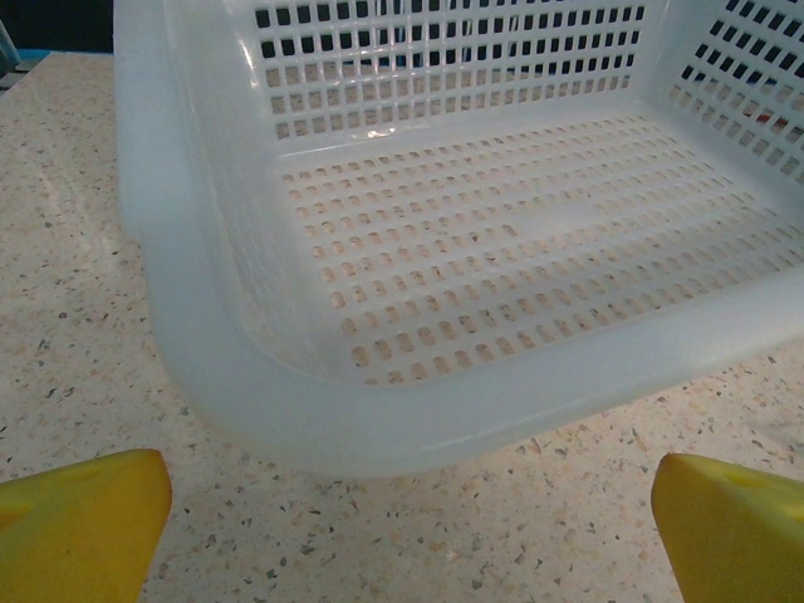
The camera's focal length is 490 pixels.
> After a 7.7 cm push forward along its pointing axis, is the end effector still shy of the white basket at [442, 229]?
yes
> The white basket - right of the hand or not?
yes
